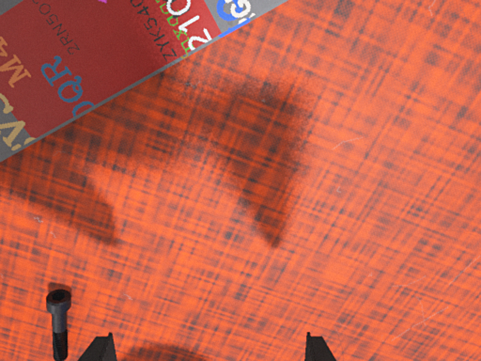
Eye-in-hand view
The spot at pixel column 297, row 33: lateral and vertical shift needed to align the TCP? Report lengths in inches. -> 1.0 right and 3.3 up
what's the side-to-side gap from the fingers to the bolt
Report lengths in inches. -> 2.5 left
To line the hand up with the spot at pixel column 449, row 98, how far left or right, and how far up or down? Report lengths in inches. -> 2.9 right and 2.6 up
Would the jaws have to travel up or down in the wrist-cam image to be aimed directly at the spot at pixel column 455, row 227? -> up
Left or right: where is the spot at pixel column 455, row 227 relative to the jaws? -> right
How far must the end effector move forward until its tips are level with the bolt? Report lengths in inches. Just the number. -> 1.5
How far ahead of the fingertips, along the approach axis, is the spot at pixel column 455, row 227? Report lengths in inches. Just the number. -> 1.7
